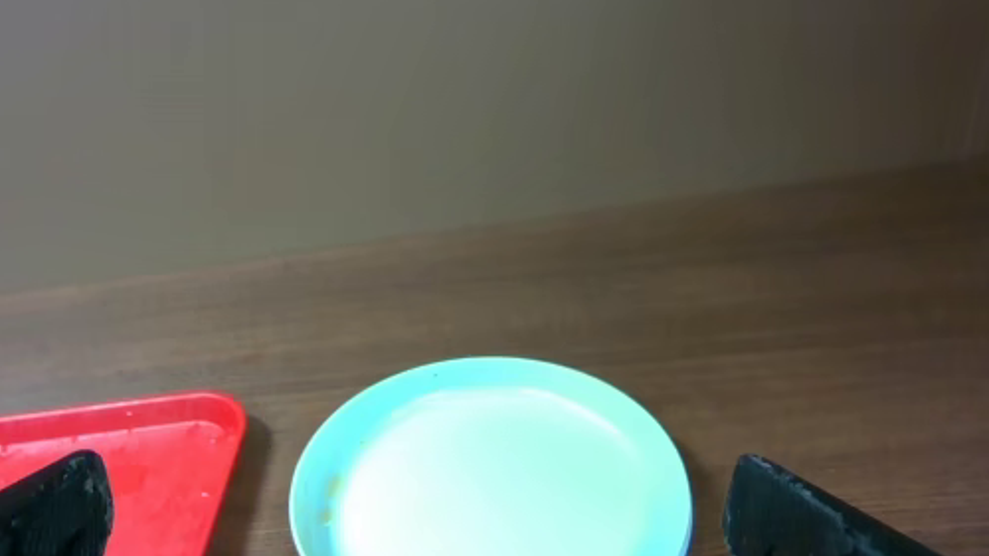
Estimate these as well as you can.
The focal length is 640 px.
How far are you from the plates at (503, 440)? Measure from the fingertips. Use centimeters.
26.8 cm.
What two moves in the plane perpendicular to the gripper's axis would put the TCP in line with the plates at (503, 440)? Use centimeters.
Right by 4.5 cm, down by 16.9 cm.
